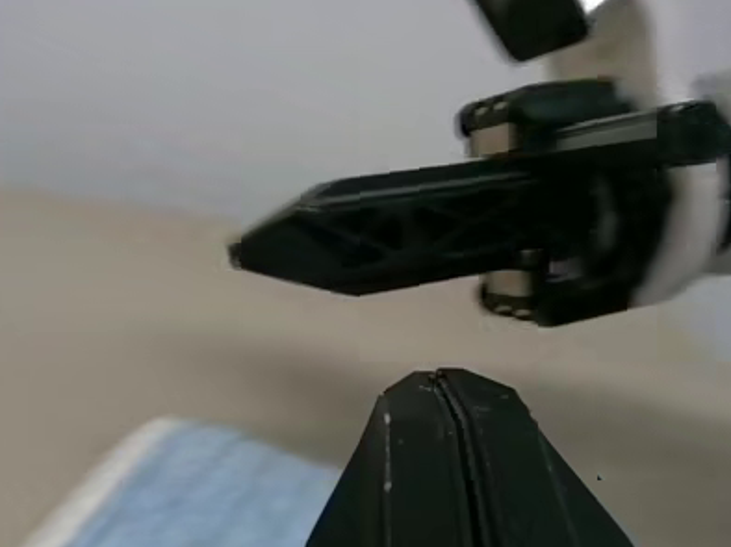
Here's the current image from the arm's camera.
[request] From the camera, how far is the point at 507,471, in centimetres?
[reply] ~7.0 centimetres
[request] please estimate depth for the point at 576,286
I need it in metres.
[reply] ~0.200 metres
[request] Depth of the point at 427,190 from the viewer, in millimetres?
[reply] ~180 millimetres
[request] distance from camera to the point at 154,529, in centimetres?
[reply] ~22.1 centimetres
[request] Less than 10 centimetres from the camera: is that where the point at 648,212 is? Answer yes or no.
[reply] no
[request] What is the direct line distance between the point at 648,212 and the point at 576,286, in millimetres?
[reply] ~27 millimetres
